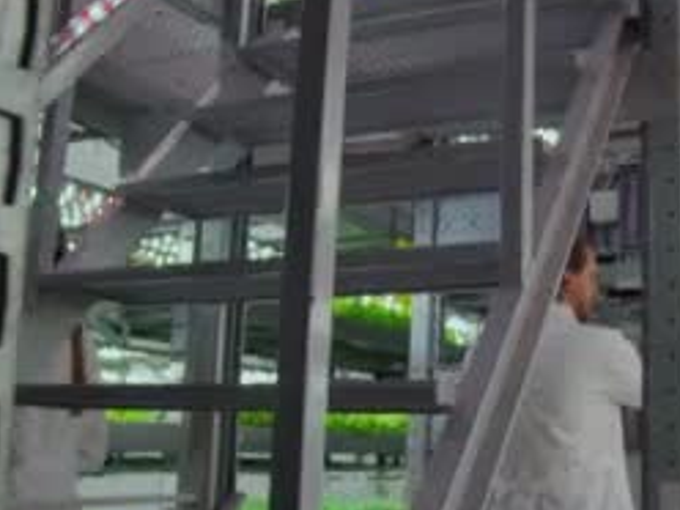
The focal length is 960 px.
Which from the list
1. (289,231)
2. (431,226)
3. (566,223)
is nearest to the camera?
(289,231)

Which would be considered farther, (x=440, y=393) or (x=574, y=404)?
(x=574, y=404)

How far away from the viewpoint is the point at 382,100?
1.97m

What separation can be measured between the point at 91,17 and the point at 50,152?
0.89 meters

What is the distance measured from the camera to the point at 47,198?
202 centimetres

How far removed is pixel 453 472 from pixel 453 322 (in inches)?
221

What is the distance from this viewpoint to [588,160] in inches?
67.7

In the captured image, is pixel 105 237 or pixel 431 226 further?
pixel 431 226

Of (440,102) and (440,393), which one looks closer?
(440,393)

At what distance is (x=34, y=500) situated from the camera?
6.50 feet

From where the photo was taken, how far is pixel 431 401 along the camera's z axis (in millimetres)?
1221

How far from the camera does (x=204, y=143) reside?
2303mm

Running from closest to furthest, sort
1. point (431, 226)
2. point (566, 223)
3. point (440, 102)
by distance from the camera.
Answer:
point (566, 223)
point (440, 102)
point (431, 226)

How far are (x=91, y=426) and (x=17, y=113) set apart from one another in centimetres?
187

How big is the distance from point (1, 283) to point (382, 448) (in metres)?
5.02

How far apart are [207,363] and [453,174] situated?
45.7 inches

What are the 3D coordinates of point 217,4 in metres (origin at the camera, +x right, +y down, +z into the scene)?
(-0.28, -0.60, 2.43)

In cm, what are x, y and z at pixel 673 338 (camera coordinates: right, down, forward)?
(70, 18, 195)

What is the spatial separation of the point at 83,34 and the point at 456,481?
0.68 m

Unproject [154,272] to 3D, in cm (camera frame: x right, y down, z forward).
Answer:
(-29, 3, 163)

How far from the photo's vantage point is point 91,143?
5235 millimetres

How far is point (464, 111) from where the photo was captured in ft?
6.45

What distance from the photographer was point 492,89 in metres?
1.95
